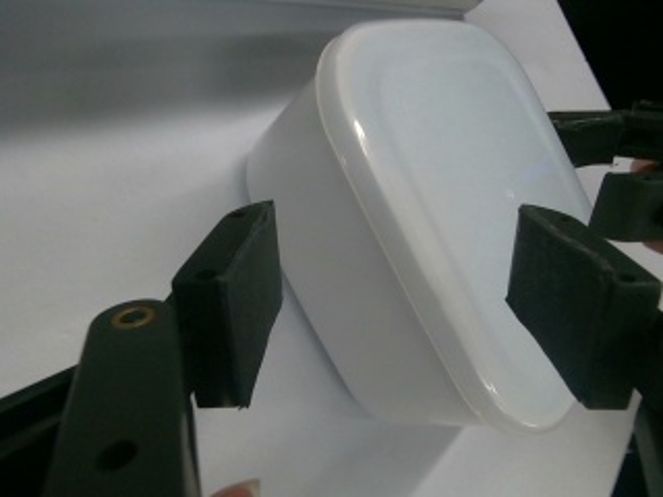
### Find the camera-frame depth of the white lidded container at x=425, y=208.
0.113m

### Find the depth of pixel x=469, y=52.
0.153m

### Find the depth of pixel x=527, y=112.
0.169m

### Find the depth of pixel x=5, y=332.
0.108m

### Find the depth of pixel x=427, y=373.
0.124m

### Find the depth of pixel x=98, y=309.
0.121m

